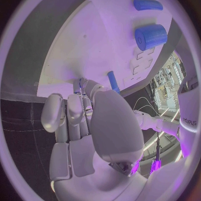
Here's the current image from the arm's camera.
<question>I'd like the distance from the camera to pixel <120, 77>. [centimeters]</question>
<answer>20.2</answer>
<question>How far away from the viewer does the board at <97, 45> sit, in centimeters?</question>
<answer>7.9</answer>
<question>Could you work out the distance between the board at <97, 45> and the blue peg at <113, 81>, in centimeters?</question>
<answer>7.6</answer>
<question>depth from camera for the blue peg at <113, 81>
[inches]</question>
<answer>5.3</answer>
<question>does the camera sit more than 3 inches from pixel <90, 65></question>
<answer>Yes.</answer>
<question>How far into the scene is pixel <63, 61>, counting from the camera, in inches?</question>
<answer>3.2</answer>
